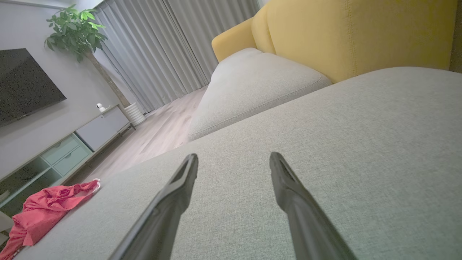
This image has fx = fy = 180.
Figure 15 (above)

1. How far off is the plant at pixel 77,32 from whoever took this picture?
Depth: 2.51 meters.
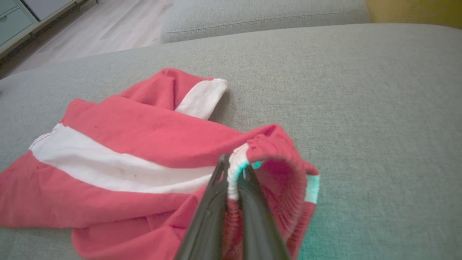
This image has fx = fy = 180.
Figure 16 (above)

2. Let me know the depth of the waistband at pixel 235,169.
Around 0.08 meters.
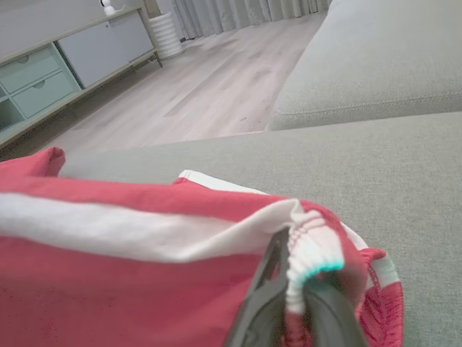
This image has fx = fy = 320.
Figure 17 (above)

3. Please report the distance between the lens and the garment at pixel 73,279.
About 0.13 meters.
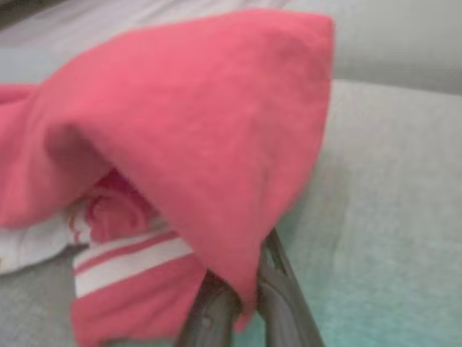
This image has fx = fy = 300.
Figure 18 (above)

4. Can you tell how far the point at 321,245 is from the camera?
Close to 0.12 meters.
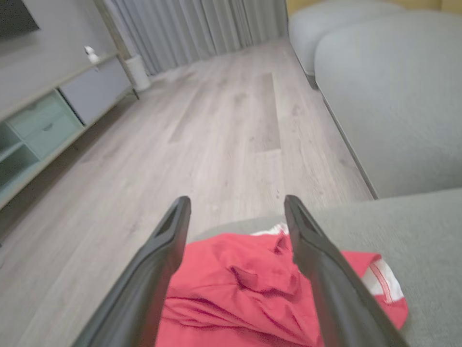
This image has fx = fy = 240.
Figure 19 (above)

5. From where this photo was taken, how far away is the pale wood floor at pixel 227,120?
Looks like 1.59 meters.
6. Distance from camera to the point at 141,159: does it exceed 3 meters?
no
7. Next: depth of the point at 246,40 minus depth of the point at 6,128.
1.86 meters, approximately.
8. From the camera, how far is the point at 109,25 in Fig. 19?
It's about 2.65 meters away.
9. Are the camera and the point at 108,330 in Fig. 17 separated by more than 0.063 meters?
yes
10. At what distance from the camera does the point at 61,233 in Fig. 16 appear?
Its depth is about 0.14 meters.
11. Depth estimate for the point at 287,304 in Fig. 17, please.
About 0.07 meters from the camera.
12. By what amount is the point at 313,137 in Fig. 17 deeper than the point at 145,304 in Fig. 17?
About 0.29 meters.
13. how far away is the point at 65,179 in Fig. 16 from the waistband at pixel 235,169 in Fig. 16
Roughly 0.13 meters in a straight line.
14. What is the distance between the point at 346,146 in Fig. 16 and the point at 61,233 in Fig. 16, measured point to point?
0.25 meters
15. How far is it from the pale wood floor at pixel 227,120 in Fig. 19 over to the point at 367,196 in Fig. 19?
Approximately 1.03 meters.
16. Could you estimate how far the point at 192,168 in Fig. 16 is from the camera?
It's roughly 0.12 meters from the lens.
